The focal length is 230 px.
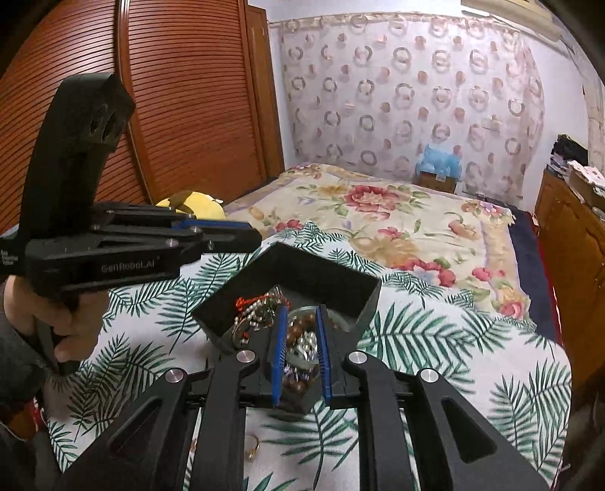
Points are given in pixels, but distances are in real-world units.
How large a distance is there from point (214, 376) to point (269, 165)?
4.691 ft

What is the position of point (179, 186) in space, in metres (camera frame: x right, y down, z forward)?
(-0.526, -0.296, 0.880)

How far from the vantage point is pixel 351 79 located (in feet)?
4.876

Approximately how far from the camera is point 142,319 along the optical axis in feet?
0.851

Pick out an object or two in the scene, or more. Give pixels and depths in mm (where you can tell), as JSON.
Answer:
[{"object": "small ring", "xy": [252, 448]}, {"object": "leafy cloth", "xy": [454, 340], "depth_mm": 191}, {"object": "black box", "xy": [303, 280], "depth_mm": 259}]

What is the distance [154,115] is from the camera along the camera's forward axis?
2.135 ft

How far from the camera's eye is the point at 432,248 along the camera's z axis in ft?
2.412

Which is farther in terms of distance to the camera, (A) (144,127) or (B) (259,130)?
(B) (259,130)

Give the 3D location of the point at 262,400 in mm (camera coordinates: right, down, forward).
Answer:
(-12, 47, 65)

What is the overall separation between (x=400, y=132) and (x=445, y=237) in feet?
4.122

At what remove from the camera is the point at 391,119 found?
5.119 feet

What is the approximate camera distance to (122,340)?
0.231 metres

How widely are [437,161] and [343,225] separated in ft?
4.108

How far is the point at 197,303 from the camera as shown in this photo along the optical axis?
0.277 meters

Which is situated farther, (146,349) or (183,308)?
(183,308)

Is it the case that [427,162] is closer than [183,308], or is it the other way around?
[183,308]

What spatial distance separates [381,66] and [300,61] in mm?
735

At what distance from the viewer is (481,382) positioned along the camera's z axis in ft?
0.481
